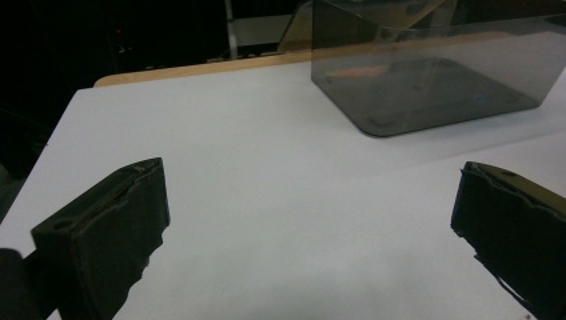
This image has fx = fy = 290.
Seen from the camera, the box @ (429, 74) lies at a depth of 9.3 in.
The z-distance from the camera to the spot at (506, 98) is 11.2 in.
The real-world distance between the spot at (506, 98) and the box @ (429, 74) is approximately 4.5 in.
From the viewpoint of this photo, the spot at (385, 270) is 6.6 in away.
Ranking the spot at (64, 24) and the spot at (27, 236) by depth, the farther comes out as the spot at (64, 24).
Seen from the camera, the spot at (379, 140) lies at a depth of 10.5 in.
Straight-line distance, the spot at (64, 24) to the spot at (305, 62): 46.6 in.
